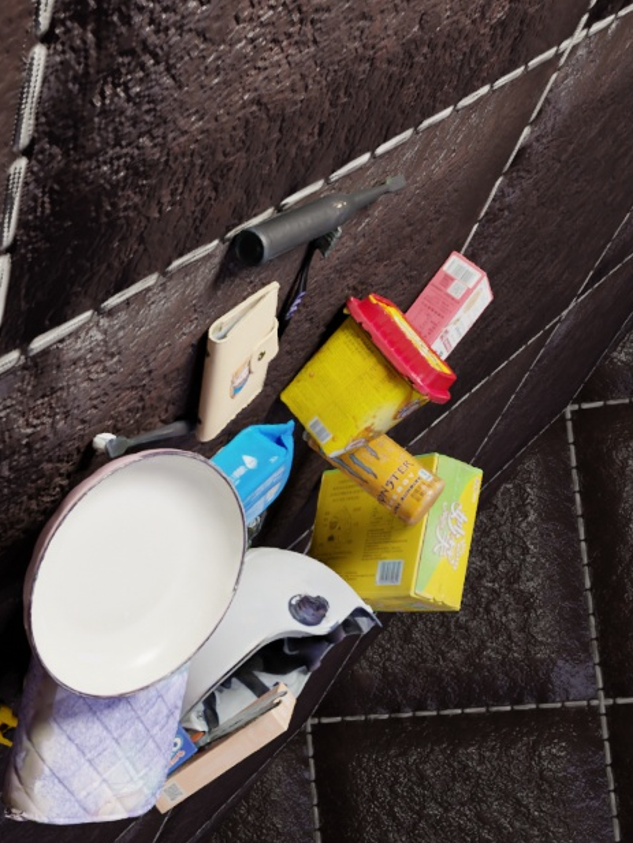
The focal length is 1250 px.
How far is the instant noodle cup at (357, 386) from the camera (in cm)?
113.1
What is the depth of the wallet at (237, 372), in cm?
94.8
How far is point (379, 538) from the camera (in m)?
1.35
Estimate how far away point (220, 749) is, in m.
1.23
